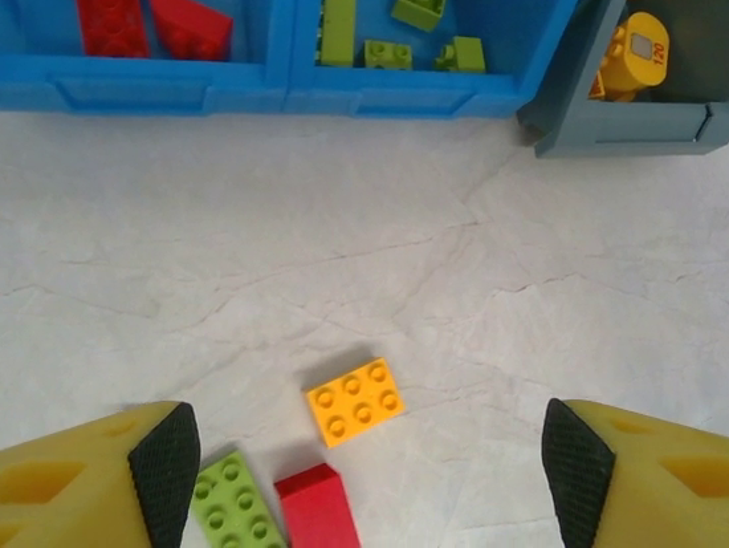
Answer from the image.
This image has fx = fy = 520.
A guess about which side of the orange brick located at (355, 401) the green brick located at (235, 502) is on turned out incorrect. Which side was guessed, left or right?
right

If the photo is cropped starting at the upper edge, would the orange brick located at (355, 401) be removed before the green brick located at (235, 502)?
yes

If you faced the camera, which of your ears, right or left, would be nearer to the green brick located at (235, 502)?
right

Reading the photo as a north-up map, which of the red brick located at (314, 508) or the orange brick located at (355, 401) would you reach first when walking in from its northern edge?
the orange brick

